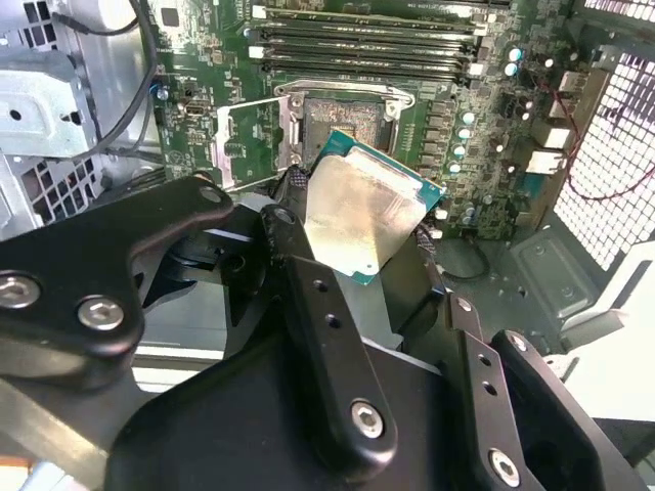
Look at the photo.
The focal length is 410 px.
Prompt: What distance is the surface at (305,315) from the camera at? In inches, please.
Response: roughly 3.0 inches

Prompt: the surface at (182,222) vs the surface at (358,21), which is further away
Response: the surface at (358,21)

Prompt: Where along the depth axis is the surface at (345,21), counting from the camera? In inches, please.
Response: roughly 10.4 inches

Prompt: Could you tell me how far apart the surface at (345,21) and the surface at (305,315) really are? In inches, please.
Response: roughly 9.7 inches

